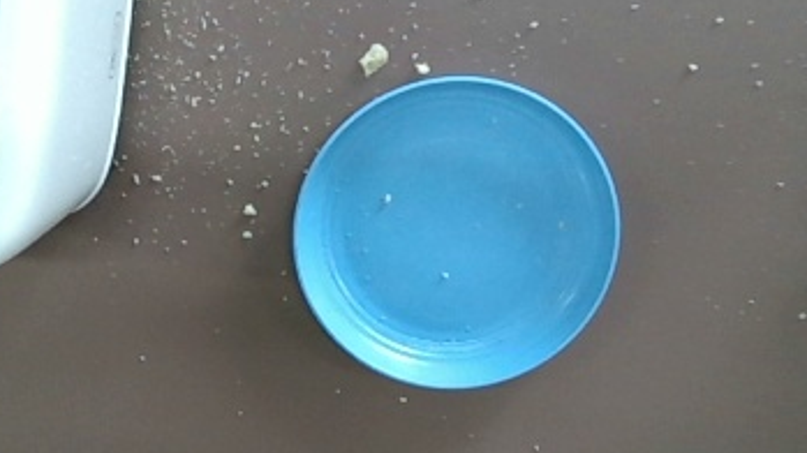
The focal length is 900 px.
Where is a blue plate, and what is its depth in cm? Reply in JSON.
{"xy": [461, 218], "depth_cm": 55.8}
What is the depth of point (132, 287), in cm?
58.2
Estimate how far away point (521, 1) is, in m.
0.531
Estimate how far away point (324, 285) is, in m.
0.560
